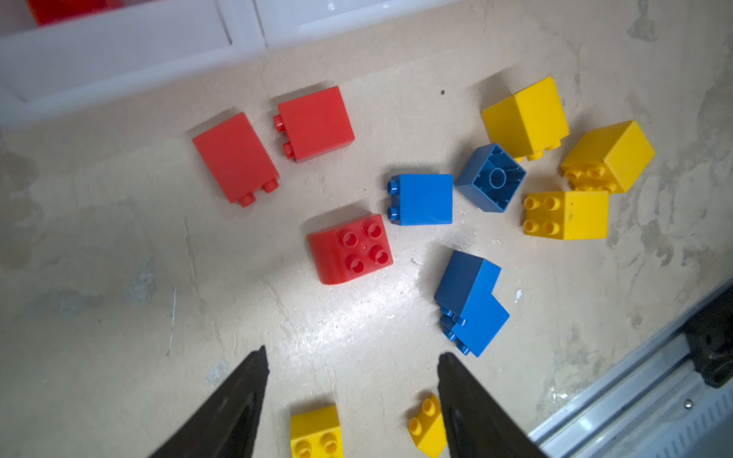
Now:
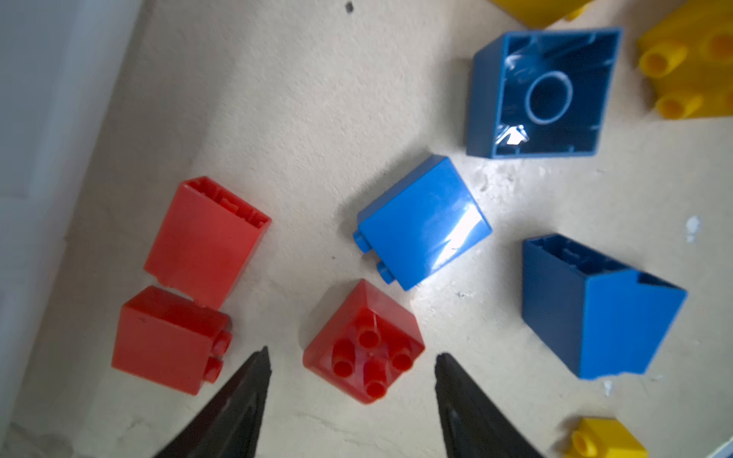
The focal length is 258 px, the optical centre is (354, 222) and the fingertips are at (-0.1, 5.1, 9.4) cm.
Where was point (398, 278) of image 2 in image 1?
[402, 215]
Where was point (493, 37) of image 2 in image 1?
[488, 143]
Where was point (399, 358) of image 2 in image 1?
[379, 258]
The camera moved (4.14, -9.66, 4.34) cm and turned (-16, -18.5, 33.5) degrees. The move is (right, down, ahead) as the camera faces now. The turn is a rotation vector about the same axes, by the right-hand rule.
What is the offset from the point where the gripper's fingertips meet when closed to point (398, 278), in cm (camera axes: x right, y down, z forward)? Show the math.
In image 1: (402, 215)
Lens distortion: small
Without the rotation = (402, 215) rotated by (16, 18.5, -33.5) degrees = (461, 81)
Shift in y = 81 - 278 = -197 px
Pixels from centre = 81 - 222 = -141 px
Depth = (focal length · move down - pixels from centre · move ahead) / shift = (258 · (-9.66) - (-141) · 4.34) / (-197) = (-2492.28 - (-611.94)) / (-197) = -1880.34 / (-197) = 9.5 cm
Right of the camera ≈ 1.6 cm
Down from the camera ≈ 1.9 cm
From the fingertips = (right, down, depth) - fingertips = (1.6, 1.9, 9.5) - (-0.1, 5.1, 9.4) = (1.7, -3.2, 0.1) cm
Between the fingers? no
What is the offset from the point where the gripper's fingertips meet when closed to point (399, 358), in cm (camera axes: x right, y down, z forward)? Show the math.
In image 1: (379, 258)
Lens distortion: small
Without the rotation = (379, 258) rotated by (16, 18.5, -33.5) degrees = (461, 141)
Shift in y = 141 - 358 = -217 px
Pixels from centre = 141 - 222 = -81 px
Depth = (focal length · move down - pixels from centre · move ahead) / shift = (258 · (-9.66) - (-81) · 4.34) / (-217) = (-2492.28 - (-351.54)) / (-217) = -2140.74 / (-217) = 9.9 cm
Right of the camera ≈ 1.7 cm
Down from the camera ≈ 4.9 cm
From the fingertips = (right, down, depth) - fingertips = (1.7, 4.9, 9.9) - (-0.1, 5.1, 9.4) = (1.8, -0.2, 0.5) cm
Between the fingers? yes
